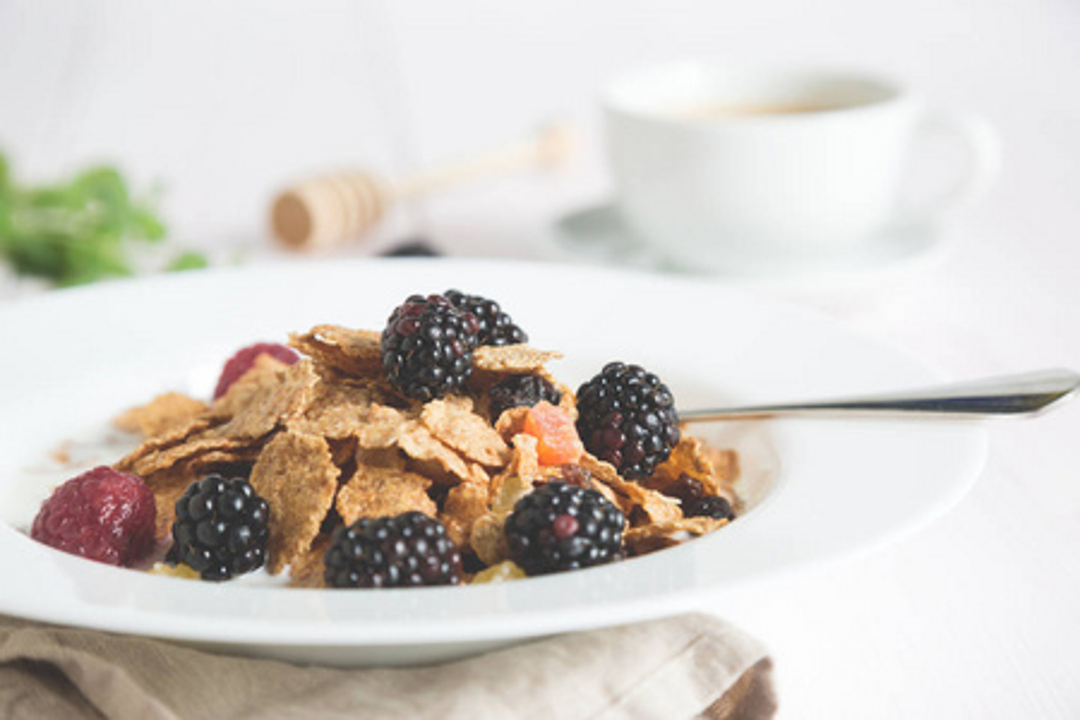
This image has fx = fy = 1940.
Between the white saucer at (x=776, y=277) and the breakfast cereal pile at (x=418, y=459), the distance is 8.6 inches.
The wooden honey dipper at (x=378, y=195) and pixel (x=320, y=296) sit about 6.7 inches from each other.
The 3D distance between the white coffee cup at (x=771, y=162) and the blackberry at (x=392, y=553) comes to 10.2 inches.
